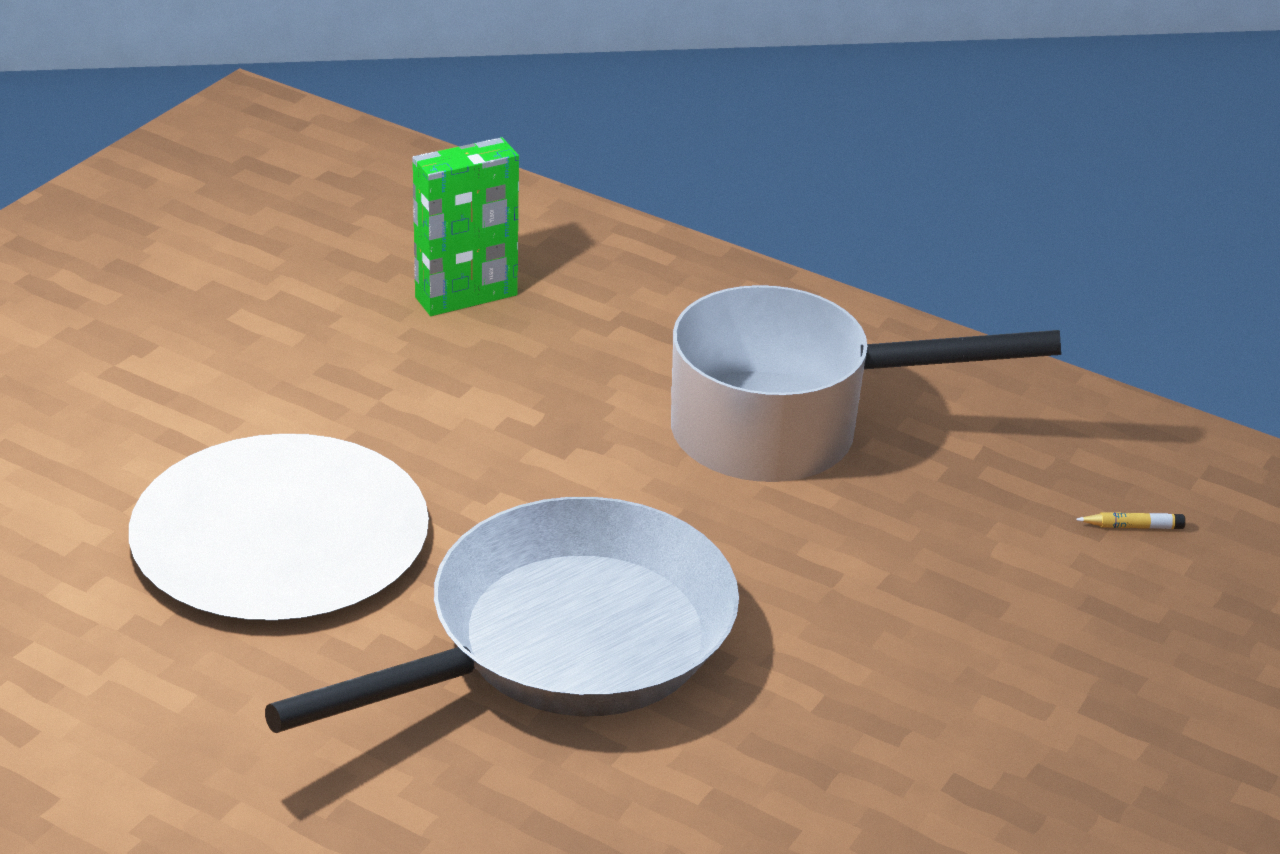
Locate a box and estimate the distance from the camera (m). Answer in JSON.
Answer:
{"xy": [466, 225], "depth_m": 2.214}

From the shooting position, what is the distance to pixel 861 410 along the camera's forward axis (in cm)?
216.0

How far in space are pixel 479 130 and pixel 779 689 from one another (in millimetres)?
2379

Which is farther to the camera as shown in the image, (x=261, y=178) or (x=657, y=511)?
(x=261, y=178)

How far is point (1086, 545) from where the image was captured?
2.015 metres

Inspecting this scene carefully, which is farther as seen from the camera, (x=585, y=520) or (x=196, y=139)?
(x=196, y=139)

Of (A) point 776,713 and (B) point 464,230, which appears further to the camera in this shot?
(B) point 464,230

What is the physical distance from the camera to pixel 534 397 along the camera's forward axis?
7.072ft

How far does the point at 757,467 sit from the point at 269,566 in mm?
428

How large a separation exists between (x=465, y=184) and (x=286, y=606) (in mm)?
486

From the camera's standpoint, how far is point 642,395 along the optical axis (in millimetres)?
2165

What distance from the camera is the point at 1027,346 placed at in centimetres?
205.0

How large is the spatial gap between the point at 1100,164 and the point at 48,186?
7.159 ft

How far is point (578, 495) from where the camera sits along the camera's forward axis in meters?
2.042

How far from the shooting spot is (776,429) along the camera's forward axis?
2.033 m

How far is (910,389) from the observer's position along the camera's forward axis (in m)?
2.190

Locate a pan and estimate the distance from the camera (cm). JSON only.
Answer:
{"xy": [562, 612], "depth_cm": 191.1}

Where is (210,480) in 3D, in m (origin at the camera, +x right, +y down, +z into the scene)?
(-0.365, 0.045, 2.021)

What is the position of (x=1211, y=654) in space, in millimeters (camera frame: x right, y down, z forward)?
(459, 183, 1909)
